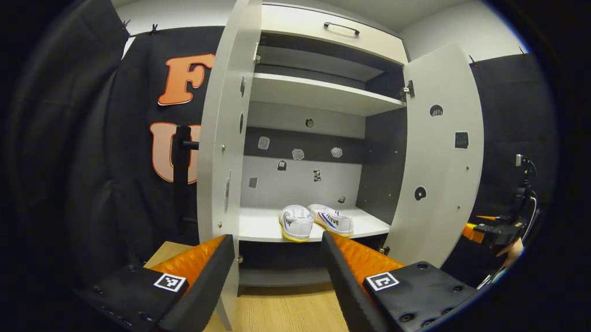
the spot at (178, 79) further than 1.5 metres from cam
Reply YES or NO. NO
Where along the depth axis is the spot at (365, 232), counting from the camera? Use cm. ~49.4 centimetres
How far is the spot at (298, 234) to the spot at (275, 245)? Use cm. ~33.4 centimetres
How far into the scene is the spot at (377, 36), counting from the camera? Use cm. ~44.0 centimetres
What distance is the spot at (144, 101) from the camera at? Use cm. ~62.3 centimetres
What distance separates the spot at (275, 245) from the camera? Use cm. ~68.8 centimetres
